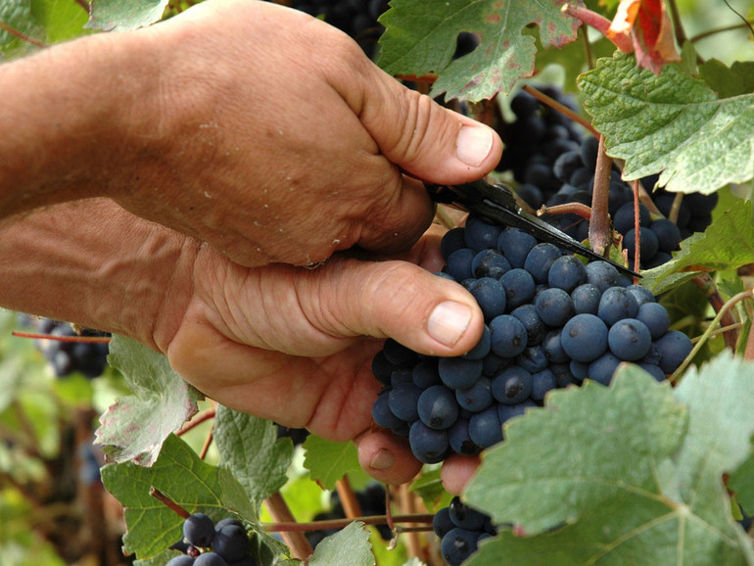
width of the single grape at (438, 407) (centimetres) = 1.4
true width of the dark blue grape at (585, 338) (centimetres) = 1.4
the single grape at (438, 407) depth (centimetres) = 37.5
